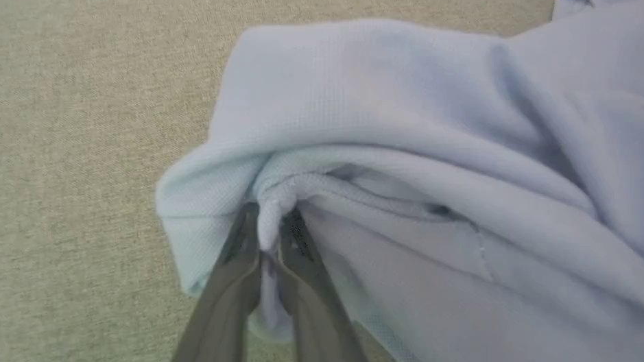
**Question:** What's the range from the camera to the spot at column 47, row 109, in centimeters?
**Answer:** 15.6 cm

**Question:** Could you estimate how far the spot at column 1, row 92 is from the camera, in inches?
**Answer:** 6.2 in

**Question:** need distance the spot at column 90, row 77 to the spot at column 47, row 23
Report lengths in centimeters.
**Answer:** 6.6 cm

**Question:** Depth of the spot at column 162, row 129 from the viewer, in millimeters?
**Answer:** 158 mm

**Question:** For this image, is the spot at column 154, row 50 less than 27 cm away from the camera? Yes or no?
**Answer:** yes

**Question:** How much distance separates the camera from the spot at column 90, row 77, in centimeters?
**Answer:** 16.8 cm

